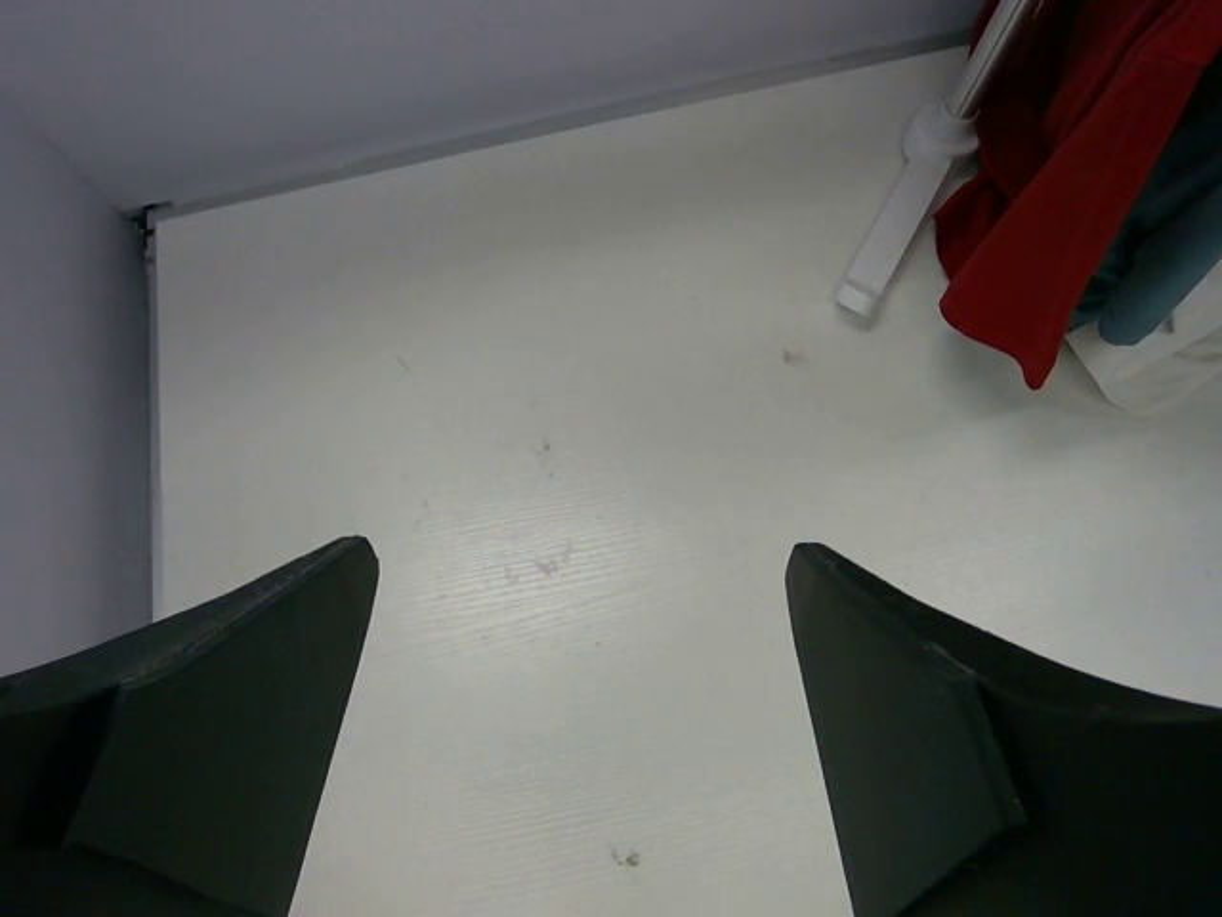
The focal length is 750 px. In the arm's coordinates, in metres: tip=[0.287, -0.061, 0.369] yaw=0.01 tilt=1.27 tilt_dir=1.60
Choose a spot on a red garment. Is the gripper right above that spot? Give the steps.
Red garment: at (999, 243)
Spot straight below the gripper: (621, 703)
Error right in the picture ≈ 0.216 m
Error up in the picture ≈ 0.236 m
Picture right, in the arm's axes = (cos(yaw), sin(yaw)) = (cos(0.01), sin(0.01)) = (1.000, 0.010)
Picture up, in the arm's axes = (-sin(yaw), cos(yaw)) = (-0.010, 1.000)
Move = error right × picture right + error up × picture up = 0.216 × (1.000, 0.010) + 0.236 × (-0.010, 1.000) = (0.214, 0.238) m
Target = tip + move = (0.287, -0.061) + (0.214, 0.238) = (0.501, 0.177) m
Distance to move = √(0.214² + 0.238²) = 0.320 m
Lined up (within 0.02 m)? 0.320 ≥ 0.02, so no
